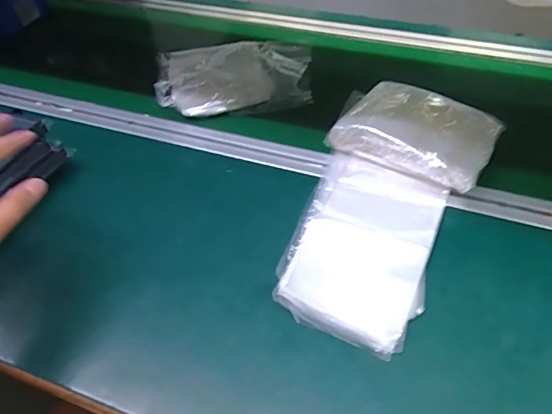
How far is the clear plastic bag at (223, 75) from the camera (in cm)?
63.1
